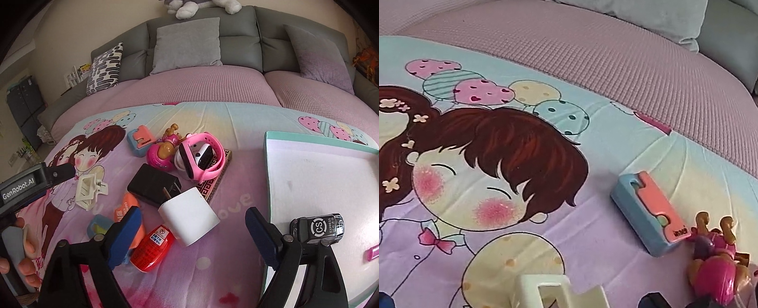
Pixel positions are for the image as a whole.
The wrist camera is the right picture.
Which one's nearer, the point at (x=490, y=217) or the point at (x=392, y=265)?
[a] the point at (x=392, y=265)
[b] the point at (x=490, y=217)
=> [a] the point at (x=392, y=265)
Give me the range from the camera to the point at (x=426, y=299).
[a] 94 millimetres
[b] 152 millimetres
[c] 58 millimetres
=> [b] 152 millimetres
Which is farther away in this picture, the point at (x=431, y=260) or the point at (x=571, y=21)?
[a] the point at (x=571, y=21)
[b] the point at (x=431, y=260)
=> [a] the point at (x=571, y=21)
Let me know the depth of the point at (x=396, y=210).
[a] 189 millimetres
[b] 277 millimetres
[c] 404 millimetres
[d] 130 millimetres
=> [a] 189 millimetres
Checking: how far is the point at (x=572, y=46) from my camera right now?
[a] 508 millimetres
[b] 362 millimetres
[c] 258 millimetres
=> [a] 508 millimetres
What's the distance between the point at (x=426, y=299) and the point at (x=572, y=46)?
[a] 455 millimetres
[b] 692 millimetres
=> [a] 455 millimetres
